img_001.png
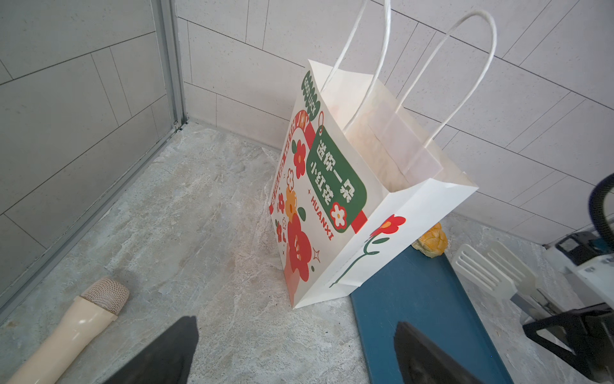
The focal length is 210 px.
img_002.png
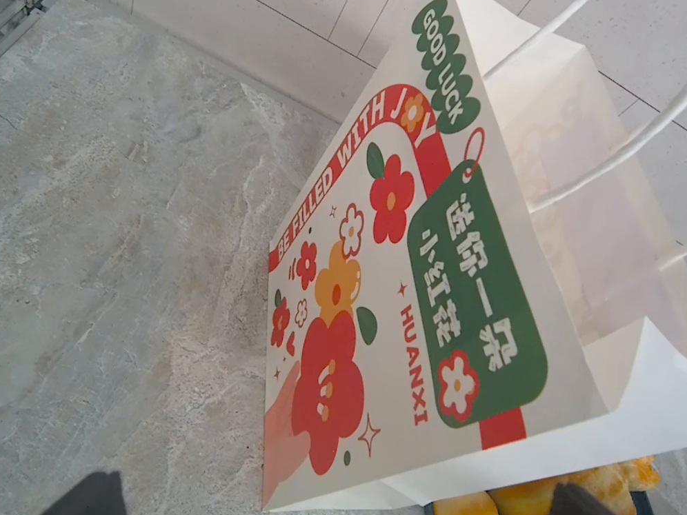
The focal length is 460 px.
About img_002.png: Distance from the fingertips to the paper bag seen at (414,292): 0.125m.
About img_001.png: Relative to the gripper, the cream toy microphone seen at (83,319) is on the left.
